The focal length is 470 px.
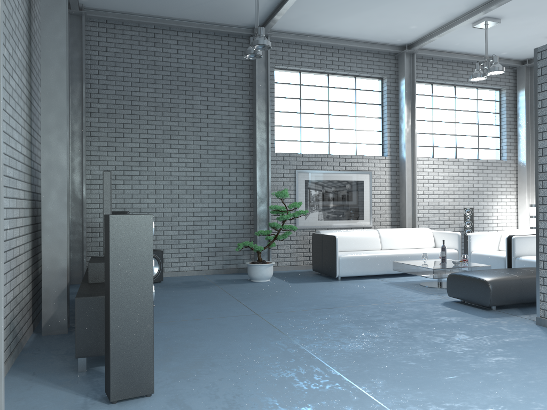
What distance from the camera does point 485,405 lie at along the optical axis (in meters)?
2.56

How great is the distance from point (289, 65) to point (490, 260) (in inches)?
177

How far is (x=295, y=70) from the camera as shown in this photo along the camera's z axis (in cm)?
832

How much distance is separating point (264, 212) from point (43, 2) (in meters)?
4.51

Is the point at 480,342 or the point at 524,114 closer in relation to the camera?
the point at 480,342

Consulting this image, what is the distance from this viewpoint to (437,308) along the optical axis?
16.4ft

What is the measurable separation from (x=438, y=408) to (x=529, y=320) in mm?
2467

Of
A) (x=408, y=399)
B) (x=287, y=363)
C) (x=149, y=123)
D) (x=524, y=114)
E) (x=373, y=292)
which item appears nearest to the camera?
(x=408, y=399)

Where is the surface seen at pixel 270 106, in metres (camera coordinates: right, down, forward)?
(-0.05, -1.67, 8.01)

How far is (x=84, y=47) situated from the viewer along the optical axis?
22.3ft

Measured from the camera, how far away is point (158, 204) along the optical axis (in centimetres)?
740

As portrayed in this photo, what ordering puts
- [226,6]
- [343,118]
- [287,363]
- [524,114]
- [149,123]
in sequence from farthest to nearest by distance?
[524,114] → [343,118] → [149,123] → [226,6] → [287,363]

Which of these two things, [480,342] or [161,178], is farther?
[161,178]

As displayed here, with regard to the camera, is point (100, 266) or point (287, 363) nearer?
point (287, 363)

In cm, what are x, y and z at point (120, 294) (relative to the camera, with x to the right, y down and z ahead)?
(-85, 50, 263)

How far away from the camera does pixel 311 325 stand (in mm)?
4298

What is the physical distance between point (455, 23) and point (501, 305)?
470cm

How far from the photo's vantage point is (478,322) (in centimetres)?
439

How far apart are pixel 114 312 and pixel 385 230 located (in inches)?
235

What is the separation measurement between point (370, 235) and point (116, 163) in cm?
418

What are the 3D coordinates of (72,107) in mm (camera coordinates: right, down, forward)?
(-2890, -1401, 6807)

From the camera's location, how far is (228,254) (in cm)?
776

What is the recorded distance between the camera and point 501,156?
977 cm
